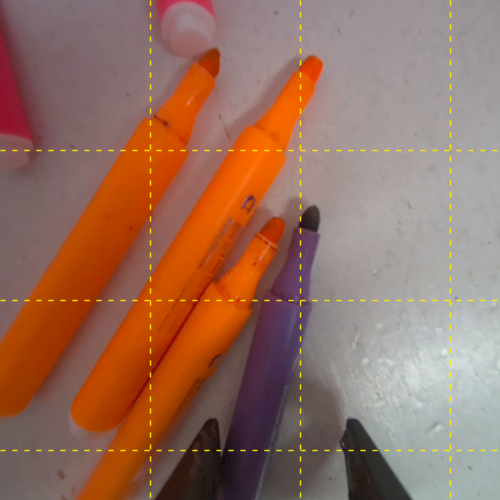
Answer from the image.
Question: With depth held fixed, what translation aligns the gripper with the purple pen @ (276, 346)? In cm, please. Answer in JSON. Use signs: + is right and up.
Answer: {"right_cm": -0.1, "up_cm": 2.9}

